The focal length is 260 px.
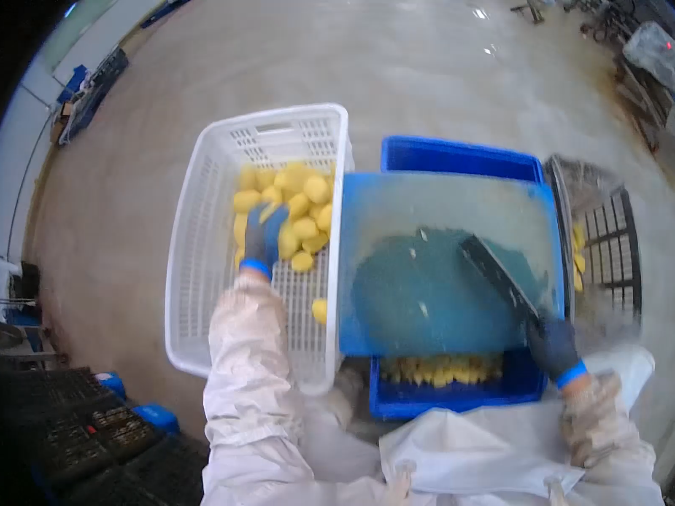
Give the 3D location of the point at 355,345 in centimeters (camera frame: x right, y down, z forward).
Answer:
(2.9, 16.0, 43.5)

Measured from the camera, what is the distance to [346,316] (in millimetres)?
447

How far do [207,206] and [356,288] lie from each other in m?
0.466

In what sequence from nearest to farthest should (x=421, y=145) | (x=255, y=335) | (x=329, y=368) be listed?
(x=255, y=335) < (x=329, y=368) < (x=421, y=145)

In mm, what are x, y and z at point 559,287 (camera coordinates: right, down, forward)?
(450, 66, 383)

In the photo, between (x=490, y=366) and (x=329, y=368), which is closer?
(x=329, y=368)

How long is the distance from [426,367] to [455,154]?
20.05 inches

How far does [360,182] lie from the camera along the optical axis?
476 millimetres

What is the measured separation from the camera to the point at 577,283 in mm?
577

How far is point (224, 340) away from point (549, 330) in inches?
18.01

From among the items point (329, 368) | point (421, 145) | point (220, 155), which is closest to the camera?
point (329, 368)

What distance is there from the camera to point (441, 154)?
1.674 ft

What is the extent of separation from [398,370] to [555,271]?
446mm

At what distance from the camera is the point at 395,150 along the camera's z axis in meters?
0.523

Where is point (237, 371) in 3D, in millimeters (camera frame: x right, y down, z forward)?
(-120, 134, 265)

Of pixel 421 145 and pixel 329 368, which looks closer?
pixel 329 368

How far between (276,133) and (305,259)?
0.363 meters

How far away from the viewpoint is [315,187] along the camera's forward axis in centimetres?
70.1

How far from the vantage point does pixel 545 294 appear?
38.6cm

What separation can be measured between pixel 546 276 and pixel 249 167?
2.762 ft

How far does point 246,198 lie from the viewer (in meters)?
0.747

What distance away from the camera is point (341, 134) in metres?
0.491

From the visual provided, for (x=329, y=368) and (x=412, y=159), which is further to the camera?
(x=412, y=159)
